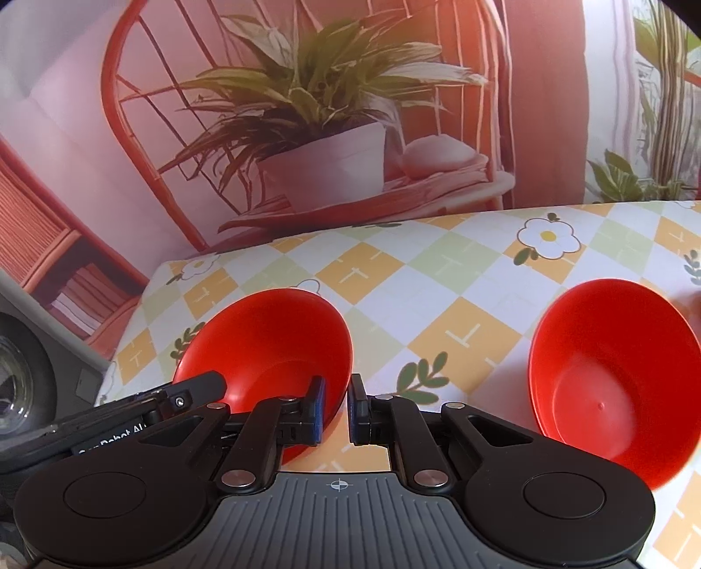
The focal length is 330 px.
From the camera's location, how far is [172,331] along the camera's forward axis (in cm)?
31.2

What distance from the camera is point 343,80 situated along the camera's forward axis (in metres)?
0.259

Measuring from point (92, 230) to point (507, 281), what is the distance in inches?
19.32

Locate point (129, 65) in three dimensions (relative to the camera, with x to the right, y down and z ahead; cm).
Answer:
(-19.4, -22.5, 19.7)

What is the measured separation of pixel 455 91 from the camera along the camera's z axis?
0.266m

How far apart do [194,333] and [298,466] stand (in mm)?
174

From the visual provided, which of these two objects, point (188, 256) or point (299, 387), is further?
point (188, 256)

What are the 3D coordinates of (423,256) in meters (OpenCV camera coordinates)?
(0.073, -0.041, 0.264)

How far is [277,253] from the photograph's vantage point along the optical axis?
33.3cm

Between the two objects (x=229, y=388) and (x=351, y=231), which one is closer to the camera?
(x=229, y=388)

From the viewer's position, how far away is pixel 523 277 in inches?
8.57

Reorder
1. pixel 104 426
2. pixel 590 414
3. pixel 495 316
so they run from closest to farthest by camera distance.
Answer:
pixel 104 426 → pixel 590 414 → pixel 495 316

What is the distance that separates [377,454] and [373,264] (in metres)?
0.156

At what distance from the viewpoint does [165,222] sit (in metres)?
0.376

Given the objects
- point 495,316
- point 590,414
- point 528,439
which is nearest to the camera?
point 528,439

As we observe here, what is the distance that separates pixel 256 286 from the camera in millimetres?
309

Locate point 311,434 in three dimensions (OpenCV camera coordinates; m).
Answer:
(-0.007, 0.038, 0.092)

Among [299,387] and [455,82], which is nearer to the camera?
[299,387]

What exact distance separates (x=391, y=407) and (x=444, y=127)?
324mm

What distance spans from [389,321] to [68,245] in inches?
18.15

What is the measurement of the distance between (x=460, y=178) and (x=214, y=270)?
30.9cm

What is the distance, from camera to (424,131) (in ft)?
1.018

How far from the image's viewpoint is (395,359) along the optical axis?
0.215 meters
